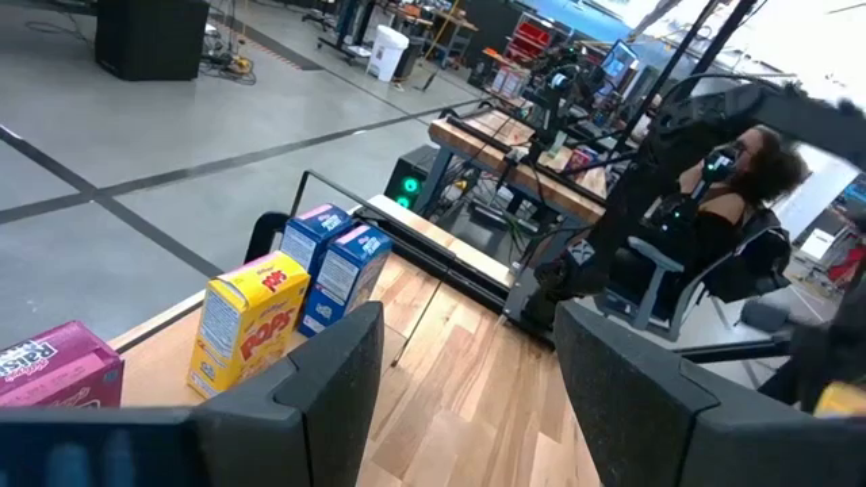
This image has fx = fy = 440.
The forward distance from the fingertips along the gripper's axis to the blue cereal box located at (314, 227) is 321 millimetres.
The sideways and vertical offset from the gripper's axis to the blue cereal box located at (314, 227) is 132 millimetres to the left and 76 millimetres down.
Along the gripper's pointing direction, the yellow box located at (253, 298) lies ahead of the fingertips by 198 millimetres.
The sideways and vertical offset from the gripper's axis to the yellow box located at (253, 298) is 148 millimetres to the left and 93 millimetres down.
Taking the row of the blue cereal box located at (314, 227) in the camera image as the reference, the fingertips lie below it.
